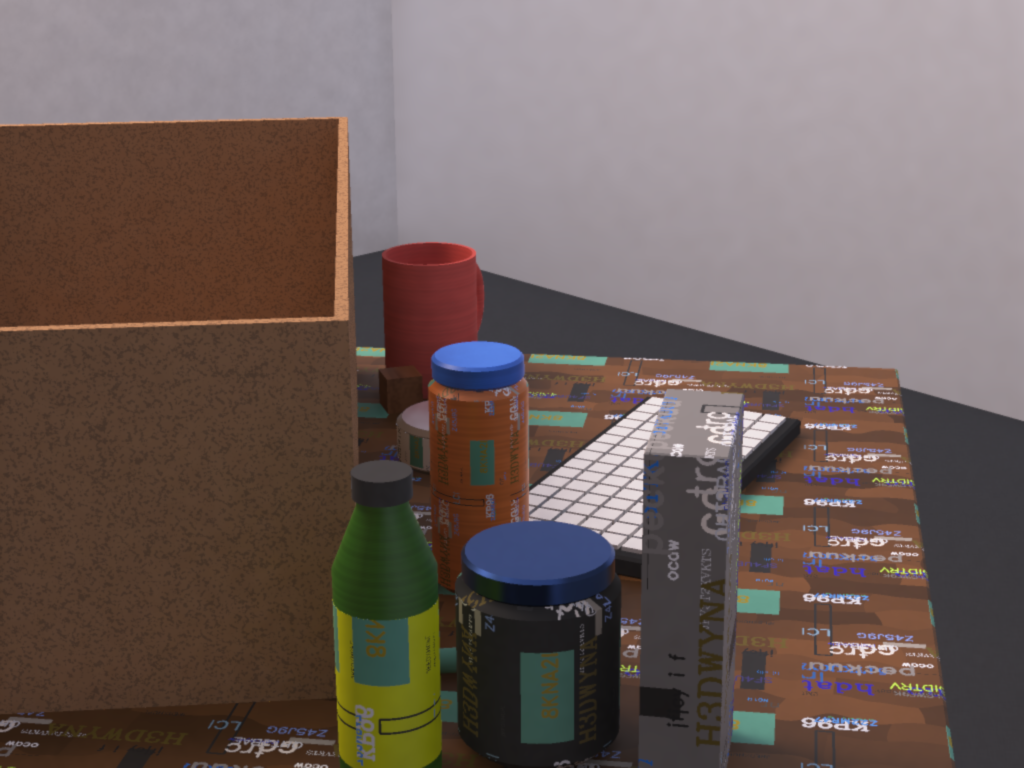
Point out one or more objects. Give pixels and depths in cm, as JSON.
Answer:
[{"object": "jar", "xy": [476, 446], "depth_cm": 109.5}, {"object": "cube", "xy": [399, 388], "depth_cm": 145.8}]

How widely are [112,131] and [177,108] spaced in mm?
3608

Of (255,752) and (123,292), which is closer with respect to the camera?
(255,752)

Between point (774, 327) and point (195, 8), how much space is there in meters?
1.817

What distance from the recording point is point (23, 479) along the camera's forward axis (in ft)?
3.131

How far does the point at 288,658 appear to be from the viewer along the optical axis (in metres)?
1.001

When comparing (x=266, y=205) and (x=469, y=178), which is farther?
(x=469, y=178)

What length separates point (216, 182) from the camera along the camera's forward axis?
1.510 m

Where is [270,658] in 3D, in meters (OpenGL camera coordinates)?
(-0.134, -0.152, -1.000)

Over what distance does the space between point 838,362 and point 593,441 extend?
125.56 inches

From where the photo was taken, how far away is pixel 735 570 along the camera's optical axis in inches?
36.13

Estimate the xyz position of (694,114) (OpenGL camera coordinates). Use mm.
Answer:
(467, 690, -4627)

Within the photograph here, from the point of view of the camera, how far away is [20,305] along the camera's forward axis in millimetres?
1528

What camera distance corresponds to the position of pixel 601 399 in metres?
1.492

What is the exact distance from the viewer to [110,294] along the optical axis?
1.532 m

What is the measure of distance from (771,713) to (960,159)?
10.725 ft

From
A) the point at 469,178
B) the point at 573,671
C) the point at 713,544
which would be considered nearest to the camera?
the point at 713,544

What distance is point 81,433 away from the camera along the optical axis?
0.949 meters
